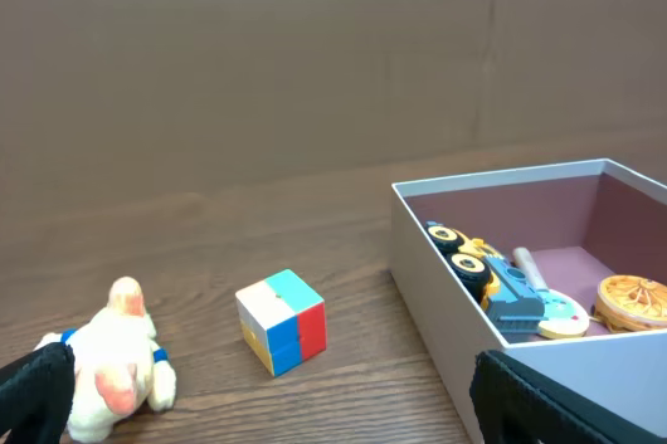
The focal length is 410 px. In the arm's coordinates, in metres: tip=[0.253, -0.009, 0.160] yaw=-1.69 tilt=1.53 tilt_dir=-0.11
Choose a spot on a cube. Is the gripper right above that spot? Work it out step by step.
Cube: at (283, 321)
Spot straight below the gripper: below the picture
Error right in the picture ≈ -0.006 m
Error up in the picture ≈ 0.143 m
Picture right, in the arm's axes = (cos(yaw), sin(yaw)) = (cos(-1.69), sin(-1.69)) = (-0.119, -0.993)
Picture up, in the arm's axes = (-sin(yaw), cos(yaw)) = (0.993, -0.119)
Move = error right * picture right + error up * picture up = -0.006 * (-0.119, -0.993) + 0.143 * (0.993, -0.119) = (0.143, -0.011) m
Goal = tip + move = (0.253, -0.009) + (0.143, -0.011) = (0.396, -0.020) m
Length of the move = sqrt(0.143^2 + (-0.011)^2) = 0.143 m
Lined up (within 0.02 m)? 0.143 >= 0.02, so no
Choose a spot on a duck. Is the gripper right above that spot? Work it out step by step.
Duck: at (117, 361)
Spot straight below the gripper: below the picture
Error right in the picture ≈ -0.103 m
Error up in the picture ≈ 0.101 m
Picture right, in the arm's axes = (cos(yaw), sin(yaw)) = (cos(-1.69), sin(-1.69)) = (-0.119, -0.993)
Picture up, in the arm's axes = (-sin(yaw), cos(yaw)) = (0.993, -0.119)
Move = error right * picture right + error up * picture up = -0.103 * (-0.119, -0.993) + 0.101 * (0.993, -0.119) = (0.113, 0.090) m
Goal = tip + move = (0.253, -0.009) + (0.113, 0.090) = (0.366, 0.081) m
Length of the move = sqrt(0.113^2 + 0.090^2) = 0.144 m
Lined up (within 0.02 m)? 0.144 >= 0.02, so no
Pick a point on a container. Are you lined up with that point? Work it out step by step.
Container: at (438, 287)
Spot straight below the gripper: below the picture
Error right in the picture ≈ 0.097 m
Error up in the picture ≈ 0.144 m
Picture right, in the arm's axes = (cos(yaw), sin(yaw)) = (cos(-1.69), sin(-1.69)) = (-0.119, -0.993)
Picture up, in the arm's axes = (-sin(yaw), cos(yaw)) = (0.993, -0.119)
Move = error right * picture right + error up * picture up = 0.097 * (-0.119, -0.993) + 0.144 * (0.993, -0.119) = (0.131, -0.113) m
Goal = tip + move = (0.253, -0.009) + (0.131, -0.113) = (0.384, -0.122) m
Length of the move = sqrt(0.131^2 + (-0.113)^2) = 0.173 m
Lined up (within 0.02 m)? 0.173 >= 0.02, so no
